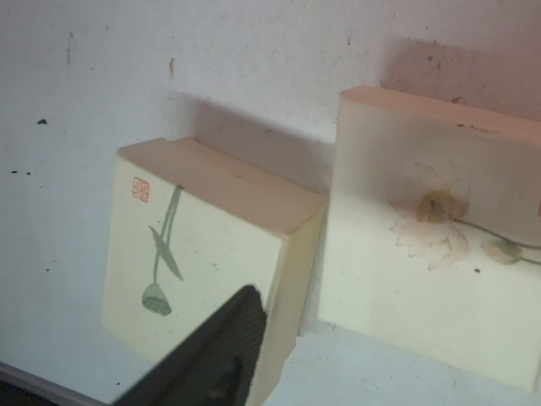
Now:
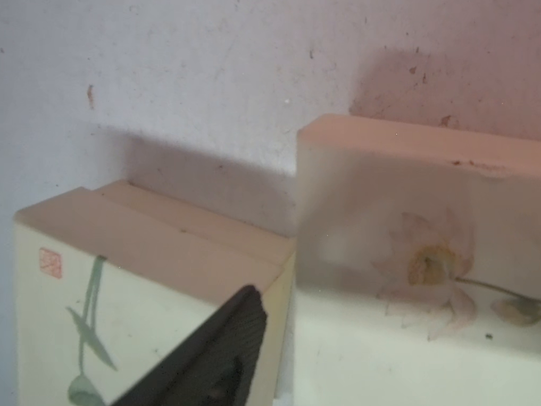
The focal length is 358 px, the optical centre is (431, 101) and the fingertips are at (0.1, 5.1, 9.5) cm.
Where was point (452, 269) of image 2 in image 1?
[451, 211]
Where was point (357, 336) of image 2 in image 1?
[372, 259]
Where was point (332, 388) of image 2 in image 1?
[350, 303]
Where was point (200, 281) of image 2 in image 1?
[254, 211]
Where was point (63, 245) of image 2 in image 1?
[152, 176]
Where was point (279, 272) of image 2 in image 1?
[311, 214]
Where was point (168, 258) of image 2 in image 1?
[228, 193]
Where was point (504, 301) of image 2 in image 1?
[491, 242]
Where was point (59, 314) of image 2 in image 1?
[143, 231]
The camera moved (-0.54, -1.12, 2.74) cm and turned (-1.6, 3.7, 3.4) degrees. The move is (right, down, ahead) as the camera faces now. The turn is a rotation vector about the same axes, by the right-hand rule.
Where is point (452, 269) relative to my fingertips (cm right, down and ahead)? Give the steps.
Same point in image 1: (451, 211)
Lens distortion: small
Corrected for the turn = (451, 211) rotated by (1.6, -3.7, -3.4) degrees = (434, 199)
Shift in y = 199 - 269 = -70 px
Pixels from centre = 199 - 101 = 98 px
Depth = (focal length * move down - pixels from centre * move ahead) / shift = (358 * (-1.12) - 98 * 2.74) / (-70) = (-400.96 - 268.52) / (-70) = -669.48 / (-70) = 9.6 cm
Right of the camera ~ 0.5 cm
Down from the camera ~ 4.2 cm
Offset = (right, down, depth) - fingertips = (0.5, 4.2, 9.6) - (0.1, 5.1, 9.5) = (0.4, -0.9, 0.1) cm
If I closed now, would that point be between the fingertips? yes
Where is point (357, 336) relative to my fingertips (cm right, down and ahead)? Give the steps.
Same point in image 1: (372, 259)
Lens distortion: small
Corrected for the turn = (372, 259) rotated by (1.6, -3.7, -3.4) degrees = (358, 253)
Shift in y = 253 - 336 = -83 px
Pixels from centre = 253 - 101 = 152 px
Depth = (focal length * move down - pixels from centre * move ahead) / shift = (358 * (-1.12) - 152 * 2.74) / (-83) = (-400.96 - 416.48) / (-83) = -817.44 / (-83) = 9.8 cm
Right of the camera ~ -2.0 cm
Down from the camera ~ 6.0 cm
Offset = (right, down, depth) - fingertips = (-2.0, 6.0, 9.8) - (0.1, 5.1, 9.5) = (-2.1, 0.9, 0.3) cm
If I closed now, would that point be between the fingertips? maybe
